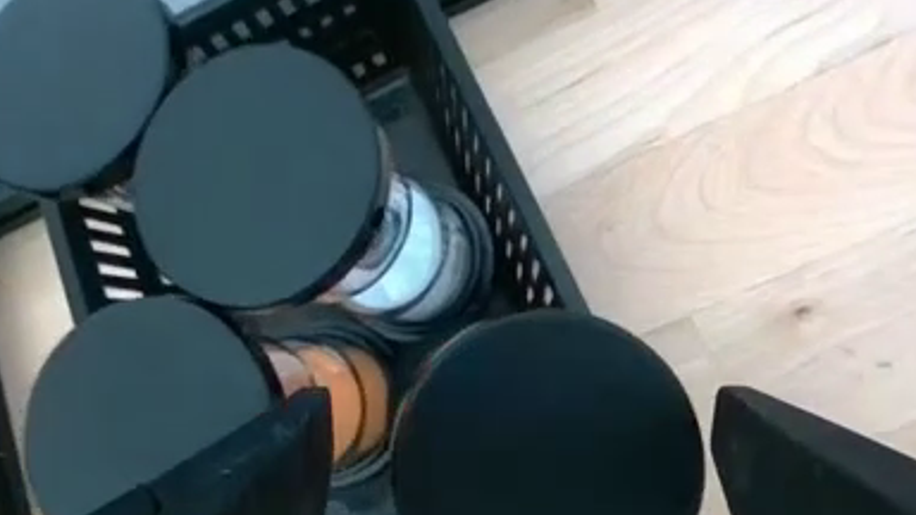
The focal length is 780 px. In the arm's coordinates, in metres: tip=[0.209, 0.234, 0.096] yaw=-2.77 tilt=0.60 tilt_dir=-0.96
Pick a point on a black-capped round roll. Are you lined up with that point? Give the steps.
Black-capped round roll: pixel (72, 67)
Where the gripper would land if lowered vertically: (518, 413)
Offset right in the image ≈ -0.087 m
Offset up in the image ≈ 0.069 m
Image right, in the arm's axes = (cos(yaw), sin(yaw)) = (cos(-2.77), sin(-2.77)) = (-0.932, -0.363)
Image up, in the arm's axes = (-sin(yaw), cos(yaw)) = (0.363, -0.932)
Move = offset right * image right + offset up * image up = -0.087 * (-0.932, -0.363) + 0.069 * (0.363, -0.932) = (0.106, -0.033) m
Goal = tip + move = (0.209, 0.234) + (0.106, -0.033) = (0.315, 0.201) m
Length of the move = sqrt(0.106^2 + (-0.033)^2) = 0.111 m
Lined up (within 0.02 m)? 0.111 >= 0.02, so no
